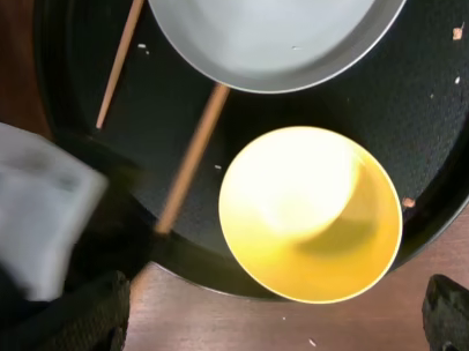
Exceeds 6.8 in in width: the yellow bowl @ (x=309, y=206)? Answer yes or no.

No.

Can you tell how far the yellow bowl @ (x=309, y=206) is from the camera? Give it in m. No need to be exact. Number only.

0.29

